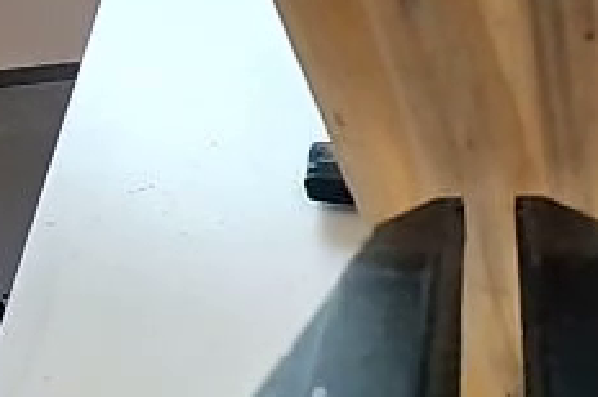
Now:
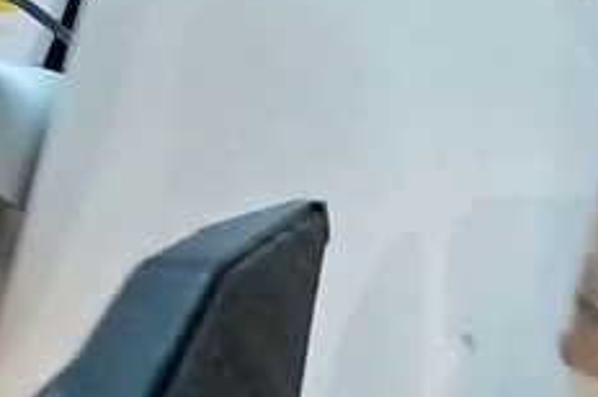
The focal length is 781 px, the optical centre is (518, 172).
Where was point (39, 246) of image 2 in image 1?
out of view
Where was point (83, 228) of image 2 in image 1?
out of view
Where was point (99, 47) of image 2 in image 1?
out of view
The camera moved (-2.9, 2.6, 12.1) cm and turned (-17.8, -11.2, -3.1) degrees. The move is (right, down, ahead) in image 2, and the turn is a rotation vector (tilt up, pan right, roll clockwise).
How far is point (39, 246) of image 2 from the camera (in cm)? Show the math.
In image 1: out of view, so can't triangulate
Depth ≈ 16.3 cm
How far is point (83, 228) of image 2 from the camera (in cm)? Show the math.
In image 1: out of view, so can't triangulate
Depth ≈ 16.4 cm
